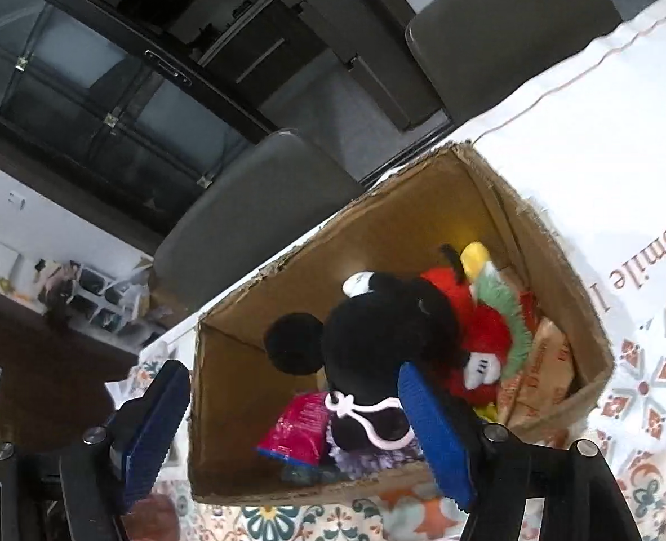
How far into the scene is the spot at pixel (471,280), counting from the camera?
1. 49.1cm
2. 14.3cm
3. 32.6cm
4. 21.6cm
4.
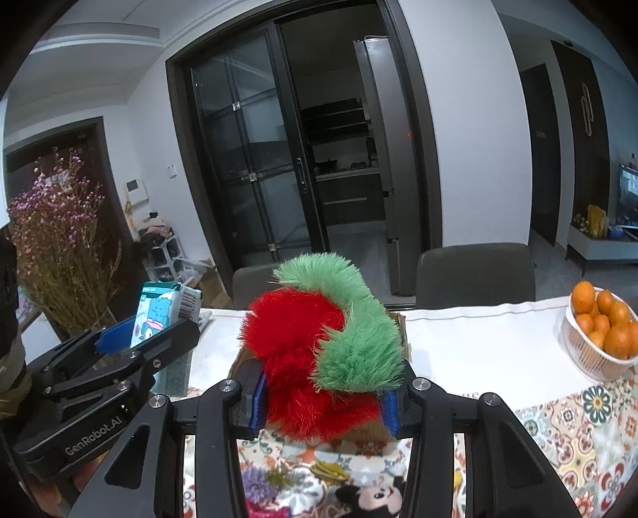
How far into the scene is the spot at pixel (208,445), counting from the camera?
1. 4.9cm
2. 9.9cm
1.
